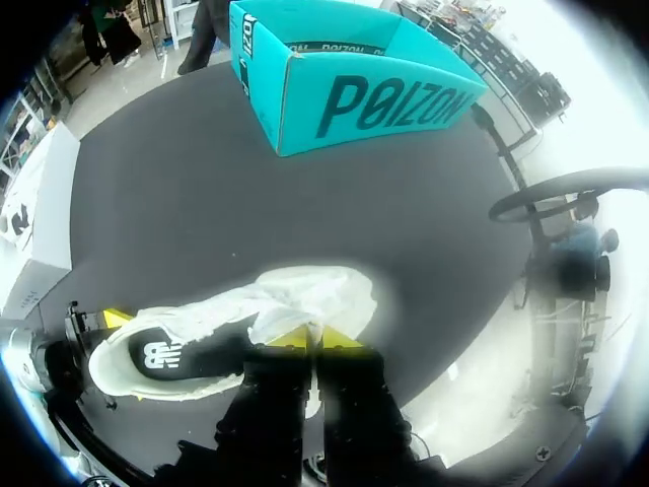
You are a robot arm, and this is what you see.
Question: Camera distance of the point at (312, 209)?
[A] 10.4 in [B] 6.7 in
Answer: [A]

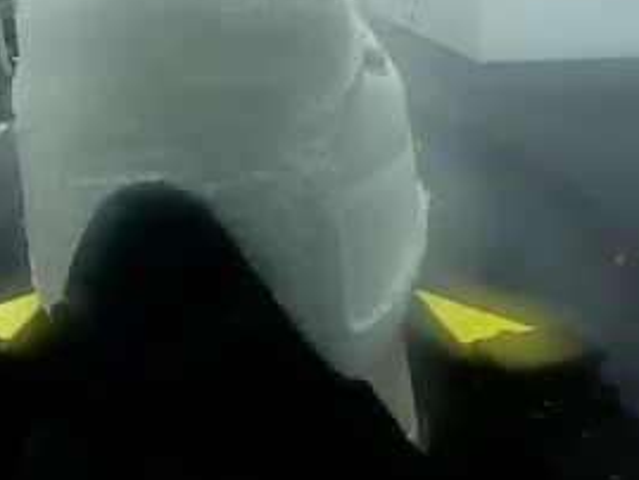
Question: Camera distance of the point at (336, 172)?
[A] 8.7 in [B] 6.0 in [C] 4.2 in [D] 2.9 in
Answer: [D]

